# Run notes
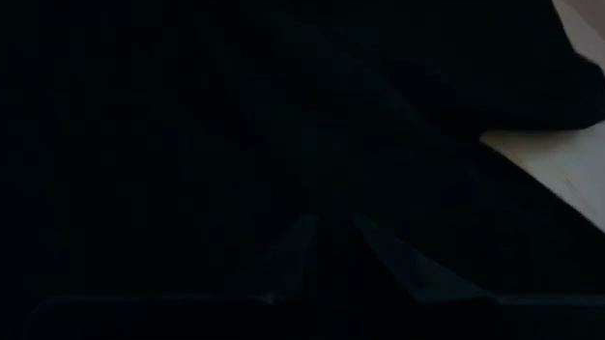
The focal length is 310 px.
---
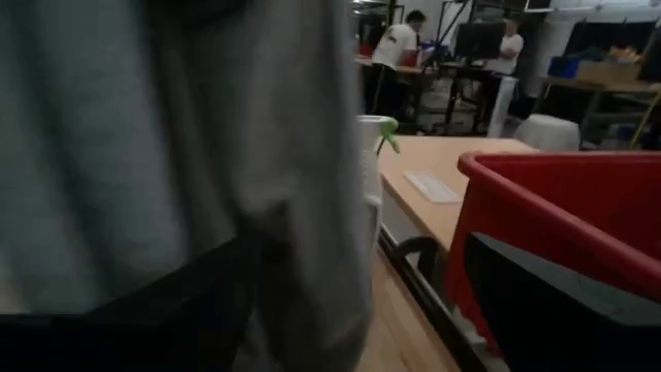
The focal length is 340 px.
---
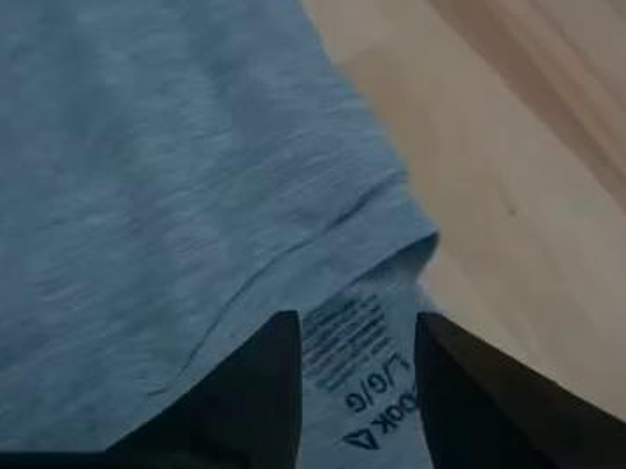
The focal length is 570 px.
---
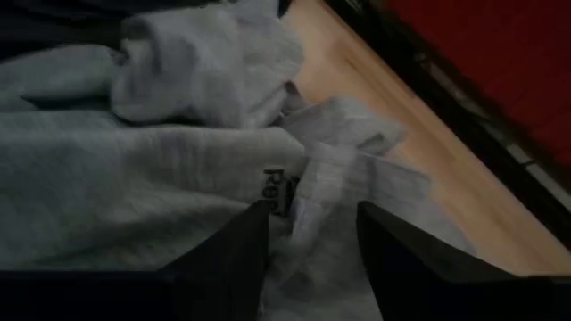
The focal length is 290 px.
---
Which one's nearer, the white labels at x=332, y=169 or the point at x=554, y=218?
the white labels at x=332, y=169
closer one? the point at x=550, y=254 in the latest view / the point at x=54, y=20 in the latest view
the point at x=54, y=20 in the latest view
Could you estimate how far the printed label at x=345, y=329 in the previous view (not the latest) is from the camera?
around 18.2cm
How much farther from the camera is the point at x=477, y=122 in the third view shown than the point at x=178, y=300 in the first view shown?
19.8cm
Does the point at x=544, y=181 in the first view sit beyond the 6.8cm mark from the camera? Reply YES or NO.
YES
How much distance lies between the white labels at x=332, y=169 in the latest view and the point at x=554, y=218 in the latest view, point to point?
around 30.7cm
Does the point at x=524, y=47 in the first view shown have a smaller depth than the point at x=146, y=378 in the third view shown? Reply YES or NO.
NO
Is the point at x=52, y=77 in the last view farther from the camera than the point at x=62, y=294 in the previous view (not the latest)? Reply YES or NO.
NO
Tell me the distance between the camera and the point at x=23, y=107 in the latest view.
around 10.3cm
